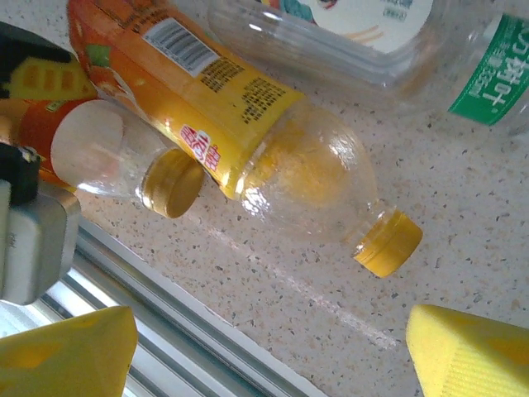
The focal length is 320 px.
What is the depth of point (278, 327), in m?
0.207
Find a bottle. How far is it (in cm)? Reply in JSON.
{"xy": [279, 156], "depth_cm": 14.1}
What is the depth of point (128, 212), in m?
0.236
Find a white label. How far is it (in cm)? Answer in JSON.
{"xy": [168, 36], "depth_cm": 15.2}
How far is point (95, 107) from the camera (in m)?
0.180
